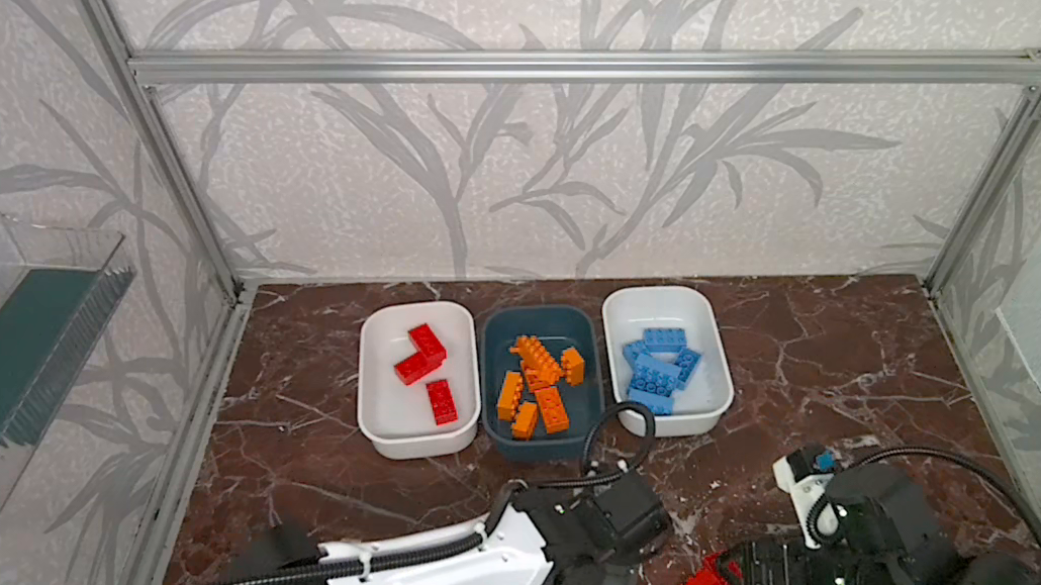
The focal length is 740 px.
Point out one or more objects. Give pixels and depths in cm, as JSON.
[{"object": "small orange lego brick", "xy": [571, 365], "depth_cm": 106.9}, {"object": "blue lego brick", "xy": [686, 360], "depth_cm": 109.1}, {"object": "blue lego brick held", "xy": [657, 340], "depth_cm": 113.2}, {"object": "long orange lego brick", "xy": [535, 359], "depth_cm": 108.1}, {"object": "orange lego brick", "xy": [554, 411], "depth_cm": 104.6}, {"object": "red lego brick upright", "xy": [430, 357], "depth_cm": 109.1}]
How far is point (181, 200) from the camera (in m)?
1.092
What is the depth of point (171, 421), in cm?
110.1
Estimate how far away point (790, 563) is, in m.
0.662
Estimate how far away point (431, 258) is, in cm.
123.6
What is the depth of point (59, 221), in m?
0.865
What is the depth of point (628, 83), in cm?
100.7
